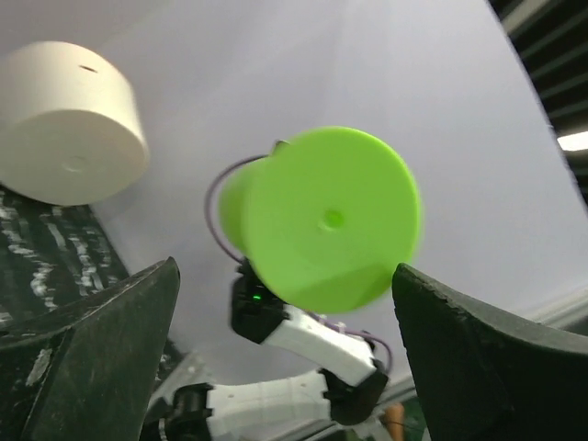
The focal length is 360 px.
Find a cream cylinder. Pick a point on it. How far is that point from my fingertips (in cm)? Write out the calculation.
Where the fingertips would meet: at (282, 268), depth ~ 14.9 cm
Cream cylinder: at (74, 149), depth ~ 59.1 cm
Forward = object depth - fingertip depth = 59.1 - 14.9 = 44.2 cm
Right of the fingertips ~ -35.0 cm
Down from the fingertips ~ -14.1 cm
Distance = sqrt(forward**2 + right**2 + down**2) = sqrt(44.2**2 + (-35.0)**2 + (-14.1)**2) = 58.1 cm
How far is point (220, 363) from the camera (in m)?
0.883
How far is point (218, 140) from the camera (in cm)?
82.8
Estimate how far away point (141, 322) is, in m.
0.114
